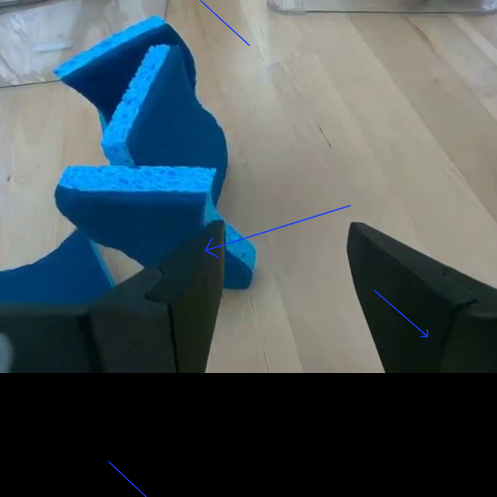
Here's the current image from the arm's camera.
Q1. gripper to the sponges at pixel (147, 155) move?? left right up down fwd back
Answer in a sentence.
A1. The sponges at pixel (147, 155) is 6.1 cm left, 1.3 cm up and 5.5 cm forward.

